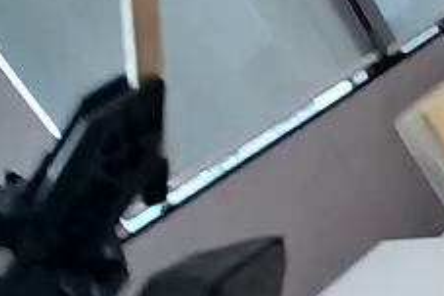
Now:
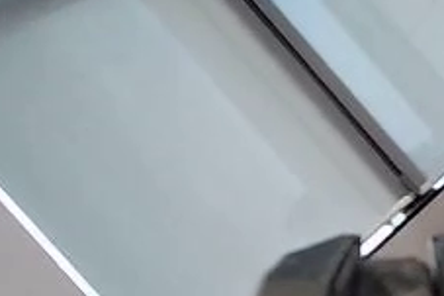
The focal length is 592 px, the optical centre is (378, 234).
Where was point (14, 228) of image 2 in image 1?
out of view
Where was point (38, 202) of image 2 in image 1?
out of view
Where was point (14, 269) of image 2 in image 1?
out of view
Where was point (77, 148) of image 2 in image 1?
out of view
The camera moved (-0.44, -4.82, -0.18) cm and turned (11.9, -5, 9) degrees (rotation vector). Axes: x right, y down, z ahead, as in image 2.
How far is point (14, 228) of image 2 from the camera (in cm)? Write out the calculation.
Same point in image 1: out of view, so can't triangulate
Depth by eye ≈ 155.1 cm
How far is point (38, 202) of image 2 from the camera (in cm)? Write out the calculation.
Same point in image 1: out of view, so can't triangulate
Depth by eye ≈ 165.8 cm
